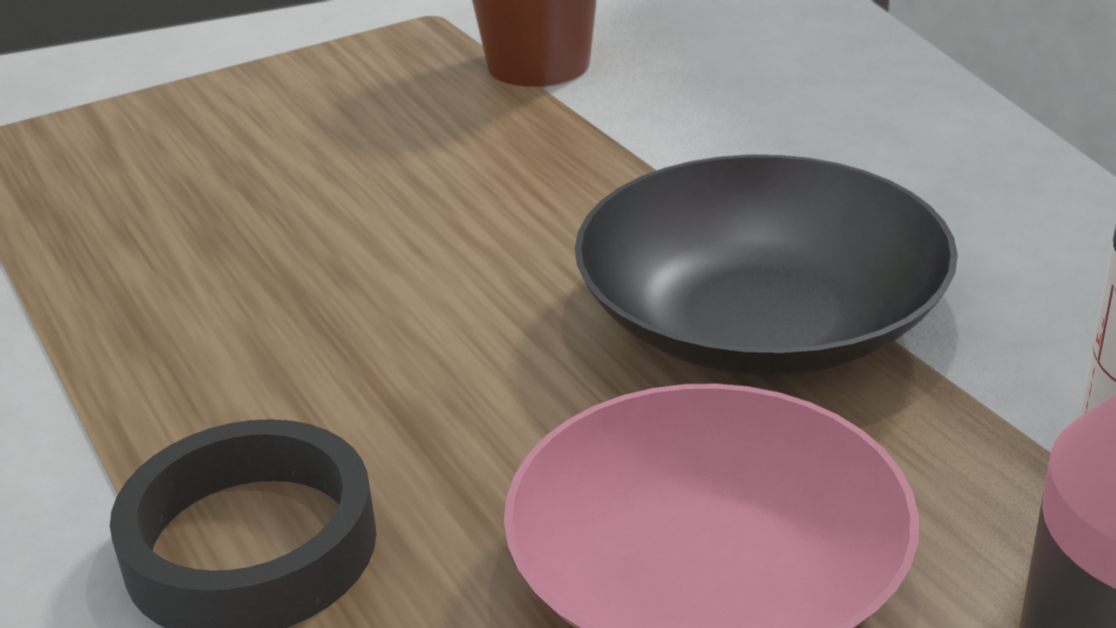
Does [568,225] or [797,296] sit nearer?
[797,296]

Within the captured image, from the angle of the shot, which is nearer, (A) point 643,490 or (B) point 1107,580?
(B) point 1107,580

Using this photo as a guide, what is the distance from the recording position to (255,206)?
2.556 feet

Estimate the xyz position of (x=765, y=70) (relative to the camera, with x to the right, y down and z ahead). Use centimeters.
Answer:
(12.7, -14.8, 89.2)

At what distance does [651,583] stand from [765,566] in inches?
1.66

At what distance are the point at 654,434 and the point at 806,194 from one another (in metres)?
0.191

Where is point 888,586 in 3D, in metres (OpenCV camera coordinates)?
(0.108, 0.090, 0.482)

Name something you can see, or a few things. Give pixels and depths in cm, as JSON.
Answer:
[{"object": "bowl", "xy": [765, 262], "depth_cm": 70.0}]

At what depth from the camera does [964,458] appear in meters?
0.580

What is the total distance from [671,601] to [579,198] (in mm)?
300

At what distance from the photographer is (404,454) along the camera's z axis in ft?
1.967

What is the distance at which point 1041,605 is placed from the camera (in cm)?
42.2

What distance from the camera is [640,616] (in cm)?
51.3

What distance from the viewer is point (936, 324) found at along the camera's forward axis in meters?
0.660

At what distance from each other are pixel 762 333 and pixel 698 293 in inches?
1.69

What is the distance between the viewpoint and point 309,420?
2.039 feet

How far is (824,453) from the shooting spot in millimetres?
556

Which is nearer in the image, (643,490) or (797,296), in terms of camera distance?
(643,490)
